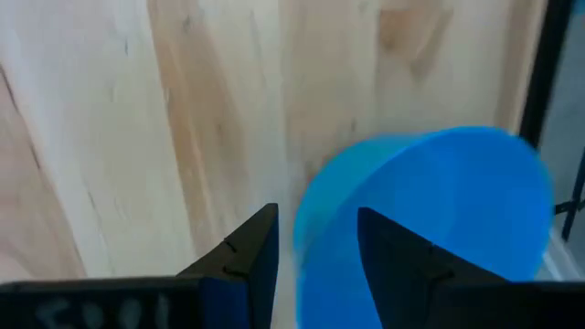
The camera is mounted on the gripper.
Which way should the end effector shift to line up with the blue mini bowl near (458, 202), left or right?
right

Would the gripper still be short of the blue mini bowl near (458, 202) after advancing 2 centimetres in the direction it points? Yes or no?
yes

